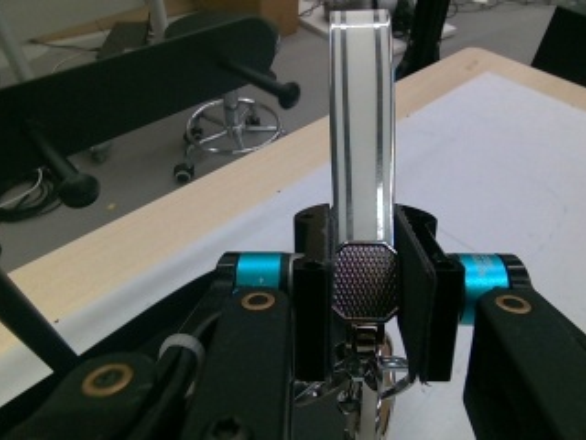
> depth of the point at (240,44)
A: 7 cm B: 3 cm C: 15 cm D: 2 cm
C
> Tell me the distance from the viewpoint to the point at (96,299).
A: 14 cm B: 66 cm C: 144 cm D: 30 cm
D
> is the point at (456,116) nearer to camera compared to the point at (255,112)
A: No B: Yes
B
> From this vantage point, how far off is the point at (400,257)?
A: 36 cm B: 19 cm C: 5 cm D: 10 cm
D
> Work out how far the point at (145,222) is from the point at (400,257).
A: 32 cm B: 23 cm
A
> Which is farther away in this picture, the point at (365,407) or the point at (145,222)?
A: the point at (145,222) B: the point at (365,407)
A
